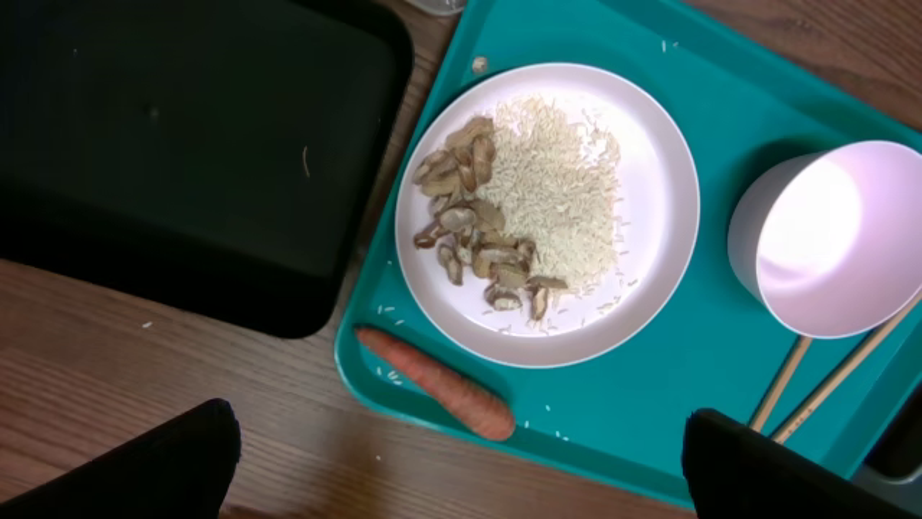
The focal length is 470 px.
gripper pushed 100 millimeters where it points... still short of the black tray at [175, 144]? (yes/no)
Yes.
Which one's closer to the fingers, the orange sausage stick or the teal tray at [692, 376]?
The nearer one: the orange sausage stick.
Sideways, where's the black tray at [175, 144] compared to the fingertips?
166 millimeters left to line up with the black tray at [175, 144].
Forward gap along the gripper's pointing direction between gripper tips and the small white bowl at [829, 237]?
223 millimeters ahead.
Compared with the jaws, is the small white bowl on the left or the right?
Right, that's it.
Identify whether the end effector should move up or down in the wrist image to point at the black tray at [175, 144].
Looks like up.
